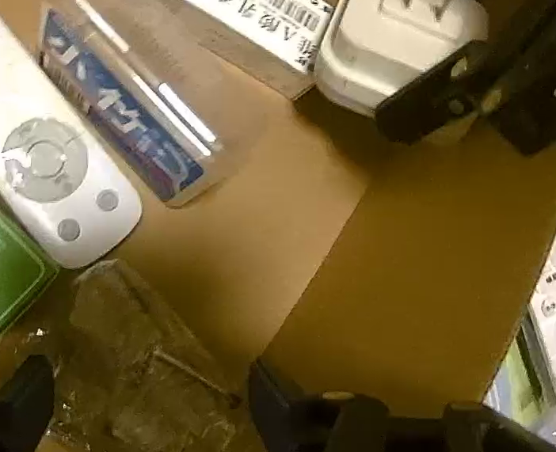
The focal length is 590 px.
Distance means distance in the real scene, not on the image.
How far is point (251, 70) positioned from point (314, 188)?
58 millimetres

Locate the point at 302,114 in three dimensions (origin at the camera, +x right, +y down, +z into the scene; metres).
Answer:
(0.012, -0.050, 0.262)

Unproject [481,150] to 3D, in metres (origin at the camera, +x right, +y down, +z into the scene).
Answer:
(0.072, -0.026, 0.198)

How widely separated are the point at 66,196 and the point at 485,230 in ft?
0.464

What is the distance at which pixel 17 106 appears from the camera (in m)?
0.197

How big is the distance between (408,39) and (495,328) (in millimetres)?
111

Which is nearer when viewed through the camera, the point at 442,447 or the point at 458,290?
the point at 442,447

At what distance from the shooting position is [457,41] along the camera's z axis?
0.203 m

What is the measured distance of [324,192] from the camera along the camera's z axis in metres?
0.261

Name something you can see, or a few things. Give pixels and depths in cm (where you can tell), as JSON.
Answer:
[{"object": "clear plastic case", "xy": [127, 86]}, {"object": "white remote", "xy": [20, 130], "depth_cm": 19.6}, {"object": "crumpled clear wrapper", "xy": [142, 379]}]

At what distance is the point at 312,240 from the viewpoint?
0.838ft

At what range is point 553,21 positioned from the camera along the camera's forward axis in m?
0.138

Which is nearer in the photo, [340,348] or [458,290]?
[458,290]

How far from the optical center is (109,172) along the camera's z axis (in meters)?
0.209

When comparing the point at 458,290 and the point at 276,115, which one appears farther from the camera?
the point at 276,115

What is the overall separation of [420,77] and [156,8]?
0.090 meters

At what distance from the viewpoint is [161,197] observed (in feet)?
0.732

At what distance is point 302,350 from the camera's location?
21.2cm
